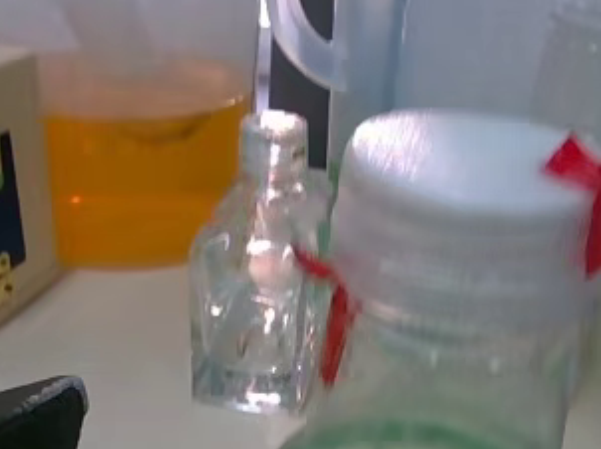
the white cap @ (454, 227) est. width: 3 centimetres
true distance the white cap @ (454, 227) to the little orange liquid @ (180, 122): 37 centimetres
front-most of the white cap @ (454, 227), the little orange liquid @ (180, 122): the white cap
